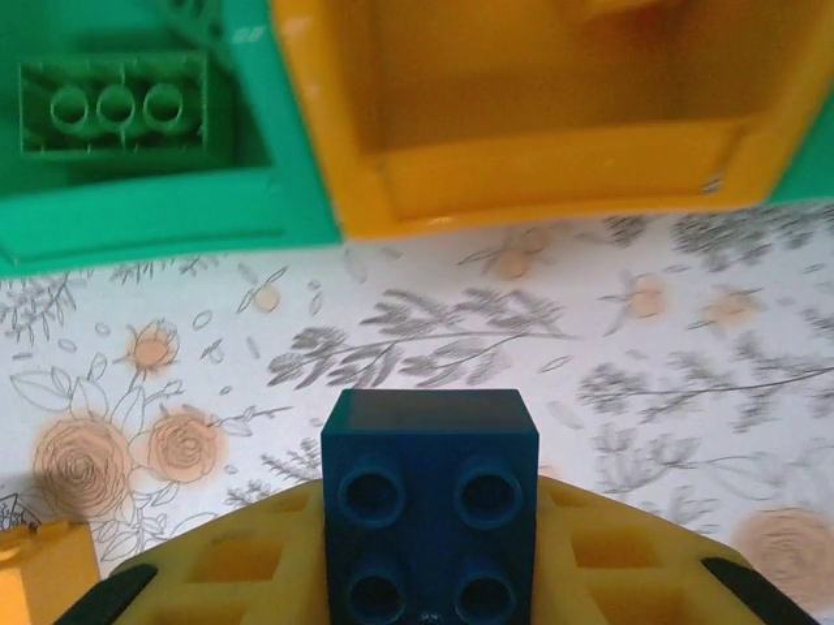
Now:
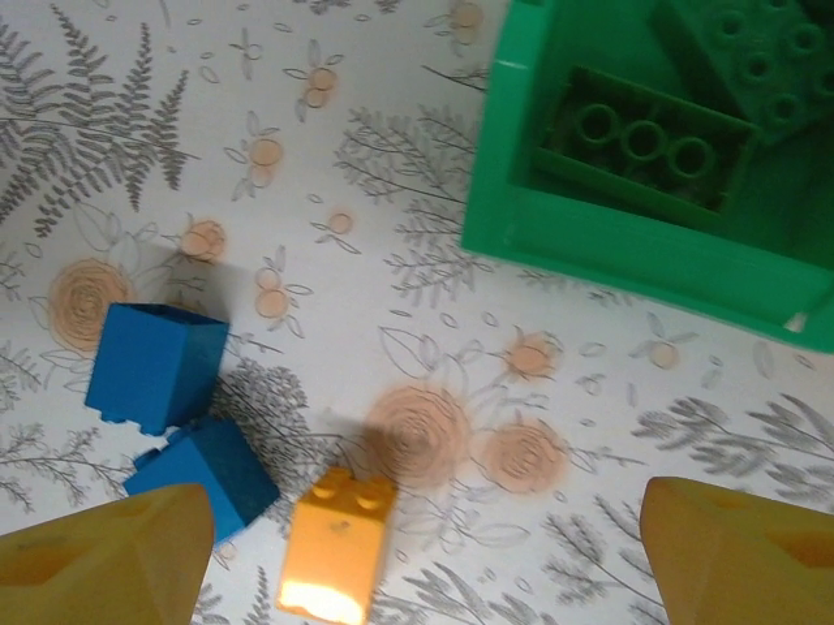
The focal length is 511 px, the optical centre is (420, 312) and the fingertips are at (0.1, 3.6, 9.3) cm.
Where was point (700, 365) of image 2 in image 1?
[301, 294]
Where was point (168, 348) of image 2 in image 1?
out of view
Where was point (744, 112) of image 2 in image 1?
[198, 40]
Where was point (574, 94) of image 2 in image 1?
[41, 88]
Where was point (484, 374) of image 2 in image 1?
[117, 382]
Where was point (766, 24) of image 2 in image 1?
out of view
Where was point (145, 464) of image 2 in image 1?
out of view
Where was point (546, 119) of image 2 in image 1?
[20, 125]
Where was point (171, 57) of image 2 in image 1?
out of view
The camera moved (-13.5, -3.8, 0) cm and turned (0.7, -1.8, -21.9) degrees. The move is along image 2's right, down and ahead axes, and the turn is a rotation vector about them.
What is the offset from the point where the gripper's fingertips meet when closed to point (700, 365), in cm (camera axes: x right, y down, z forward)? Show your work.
Same point in image 1: (301, 294)
Lens distortion: small
Without the rotation = (301, 294) rotated by (-0.7, 1.8, 21.9) degrees = (331, 260)
Parallax in x = 331 - 700 = -369 px
Pixels from centre = 331 - 420 = -89 px
Depth = (focal length * move right - pixels from centre * move ahead) / parallax = (511 * (-13.5) - (-89) * 0) / (-369) = (-6898.5 - 0) / (-369) = -6898.5 / (-369) = 18.7 cm
Right of the camera = (x - centre x) * depth / focal length = (700 - 420) * 18.7 / 511 = 10.2 cm
Down from the camera = (y - centre y) * depth / focal length = (365 - 312) * 18.7 / 511 = 1.9 cm
From the fingertips = (right, down, depth) - fingertips = (10.2, 1.9, 18.7) - (0.1, 3.6, 9.3) = (10.1, -1.7, 9.4) cm
Between the fingers? no
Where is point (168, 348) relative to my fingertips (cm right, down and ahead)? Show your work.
Same point in image 1: out of view, so can't triangulate
Estimated depth: about 17.6 cm
Right of the camera = (x - centre x) * depth / focal length = (168 - 420) * 17.6 / 511 = -8.7 cm
Down from the camera = (y - centre y) * depth / focal length = (348 - 312) * 17.6 / 511 = 1.2 cm
From the fingertips = (right, down, depth) - fingertips = (-8.7, 1.2, 17.6) - (0.1, 3.6, 9.3) = (-8.8, -2.4, 8.3) cm
Between the fingers? no
